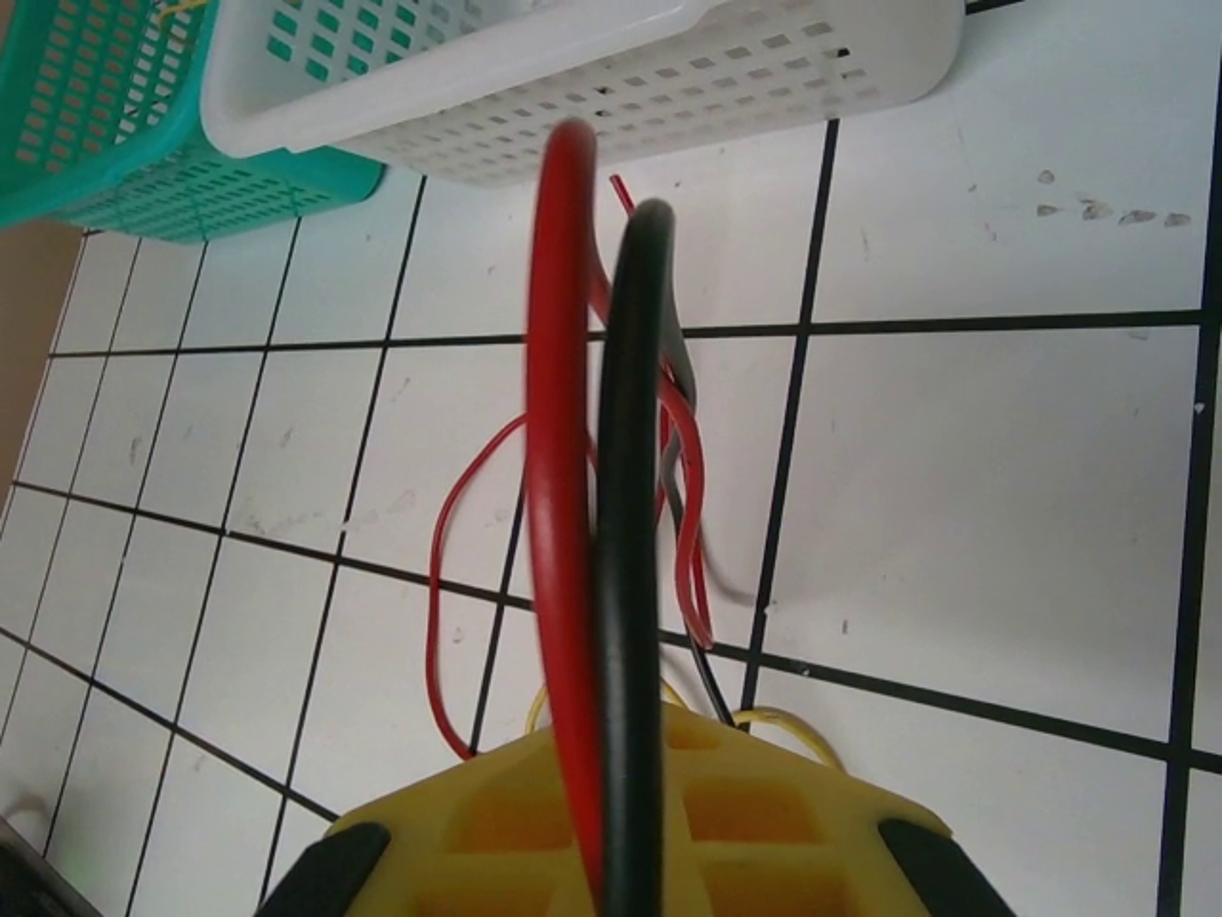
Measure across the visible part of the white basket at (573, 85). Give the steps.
Real span ≈ 23.8 cm
Edge pixels: (203, 93), (928, 93)
Span in the image = 928 − 203 = 725 px
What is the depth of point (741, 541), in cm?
22.9
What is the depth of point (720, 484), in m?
0.24
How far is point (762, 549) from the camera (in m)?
0.23
